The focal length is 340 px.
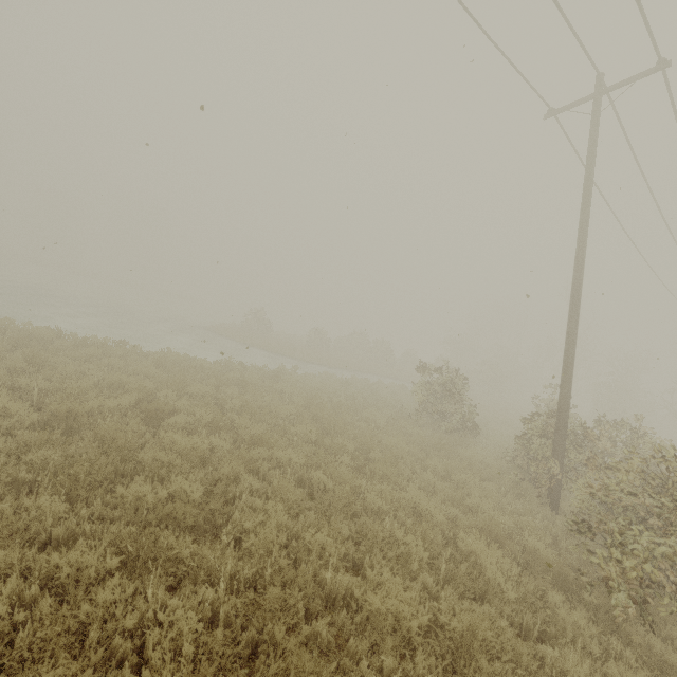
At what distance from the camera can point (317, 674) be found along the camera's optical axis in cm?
309

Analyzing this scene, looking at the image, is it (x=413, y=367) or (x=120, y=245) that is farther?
(x=120, y=245)

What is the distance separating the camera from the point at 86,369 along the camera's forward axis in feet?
31.0

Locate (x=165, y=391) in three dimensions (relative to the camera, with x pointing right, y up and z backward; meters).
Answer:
(-4.61, -1.43, -9.03)

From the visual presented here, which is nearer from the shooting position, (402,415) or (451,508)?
(451,508)

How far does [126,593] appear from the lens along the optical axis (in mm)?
3271

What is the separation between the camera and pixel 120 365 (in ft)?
34.2

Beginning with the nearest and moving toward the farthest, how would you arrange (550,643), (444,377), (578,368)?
1. (550,643)
2. (444,377)
3. (578,368)

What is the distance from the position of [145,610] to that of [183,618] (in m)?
0.50

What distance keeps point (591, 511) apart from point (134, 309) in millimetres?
32884

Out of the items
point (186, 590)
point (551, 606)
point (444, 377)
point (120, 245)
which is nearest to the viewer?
point (186, 590)

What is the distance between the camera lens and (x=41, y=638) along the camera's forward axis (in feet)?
9.30

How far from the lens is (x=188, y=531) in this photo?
15.5 feet

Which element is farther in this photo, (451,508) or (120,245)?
(120,245)

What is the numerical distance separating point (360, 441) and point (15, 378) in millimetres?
8197

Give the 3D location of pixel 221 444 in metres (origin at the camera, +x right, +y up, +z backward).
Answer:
(-2.42, -2.20, -7.01)

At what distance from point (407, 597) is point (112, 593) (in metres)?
3.10

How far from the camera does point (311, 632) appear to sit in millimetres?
3717

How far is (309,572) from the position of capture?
161 inches

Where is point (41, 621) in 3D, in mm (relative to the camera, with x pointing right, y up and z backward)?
(-2443, -2330, -2787)

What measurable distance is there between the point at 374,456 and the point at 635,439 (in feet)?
26.1

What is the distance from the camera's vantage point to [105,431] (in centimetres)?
608

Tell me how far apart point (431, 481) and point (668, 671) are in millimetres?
4385
